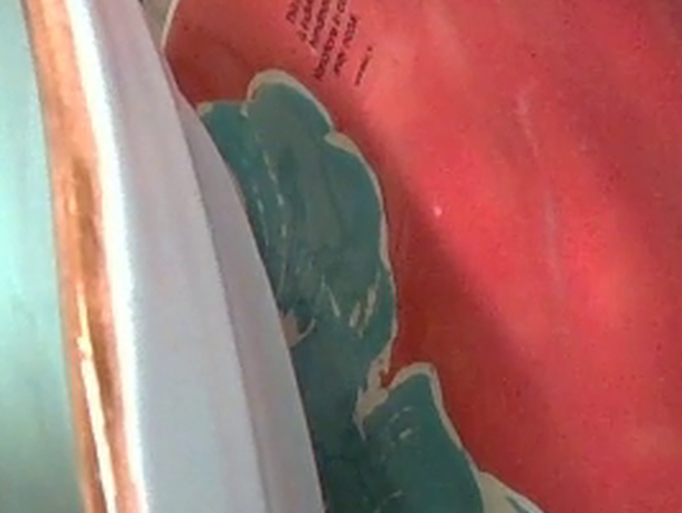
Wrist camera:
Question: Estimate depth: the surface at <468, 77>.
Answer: 12.6 centimetres

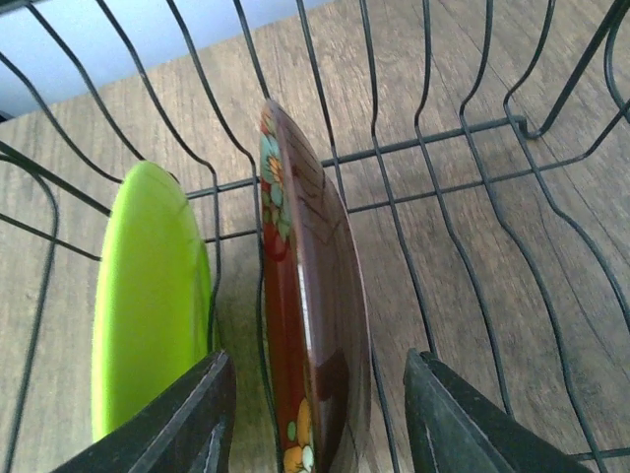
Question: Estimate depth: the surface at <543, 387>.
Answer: 18.4 centimetres

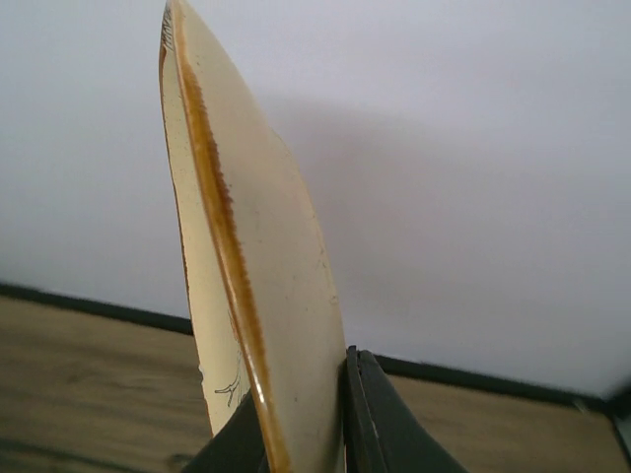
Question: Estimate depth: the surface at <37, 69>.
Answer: 35.7 centimetres

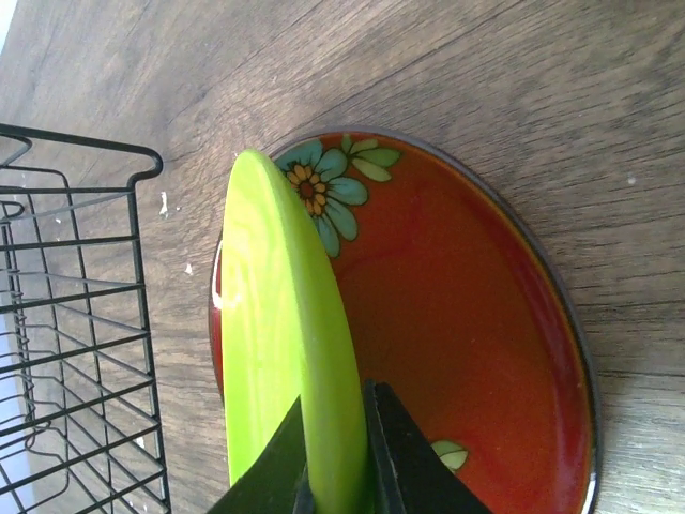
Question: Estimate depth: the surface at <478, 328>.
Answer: 11.1 centimetres

